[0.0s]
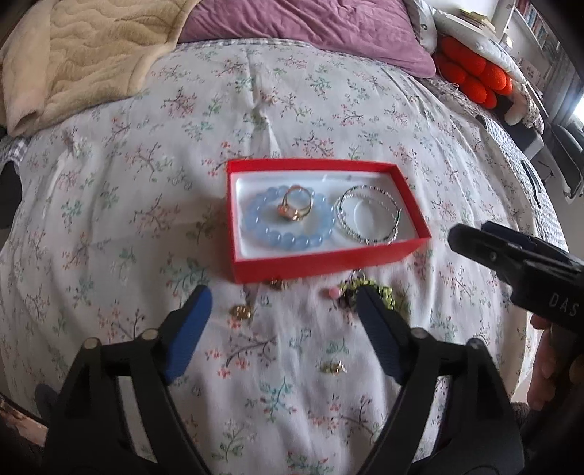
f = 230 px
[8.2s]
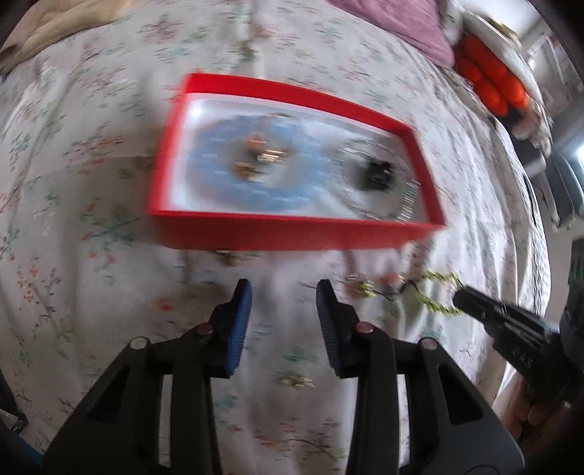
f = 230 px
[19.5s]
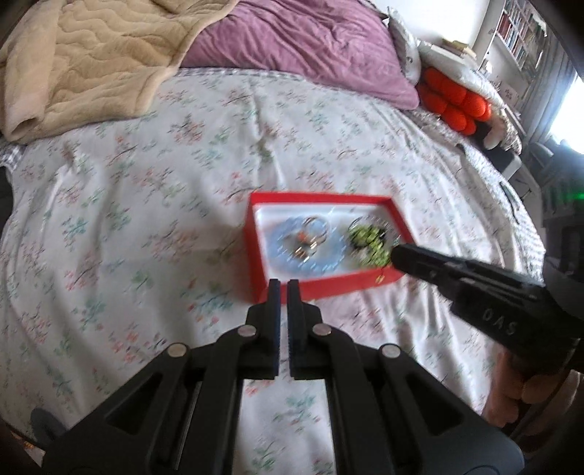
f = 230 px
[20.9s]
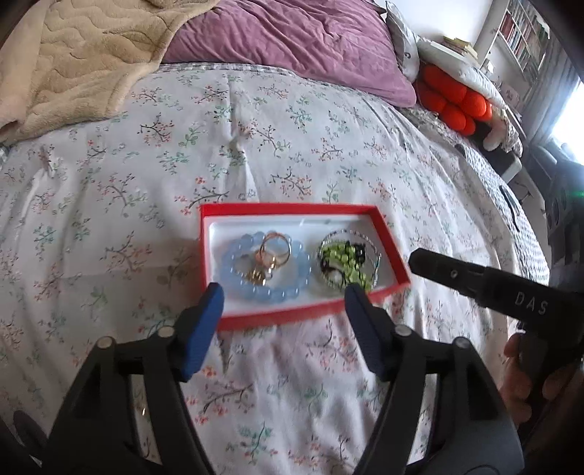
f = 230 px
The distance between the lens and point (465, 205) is 398 mm.
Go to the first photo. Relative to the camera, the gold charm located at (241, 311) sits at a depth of 179 mm.
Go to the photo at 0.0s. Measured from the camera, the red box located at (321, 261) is 167 mm away.
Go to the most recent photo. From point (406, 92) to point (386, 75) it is 105 mm.
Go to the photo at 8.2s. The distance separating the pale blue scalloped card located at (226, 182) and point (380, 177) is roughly 95 mm.
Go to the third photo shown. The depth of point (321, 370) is 63 mm.
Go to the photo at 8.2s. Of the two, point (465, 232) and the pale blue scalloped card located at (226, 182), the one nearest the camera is the pale blue scalloped card located at (226, 182).
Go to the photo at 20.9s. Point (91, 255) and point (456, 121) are 1133 mm apart.
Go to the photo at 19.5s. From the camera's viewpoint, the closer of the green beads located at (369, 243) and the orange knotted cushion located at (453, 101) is the green beads.
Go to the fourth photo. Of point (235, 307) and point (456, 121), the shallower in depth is point (235, 307).
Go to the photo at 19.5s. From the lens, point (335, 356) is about 62 mm away.
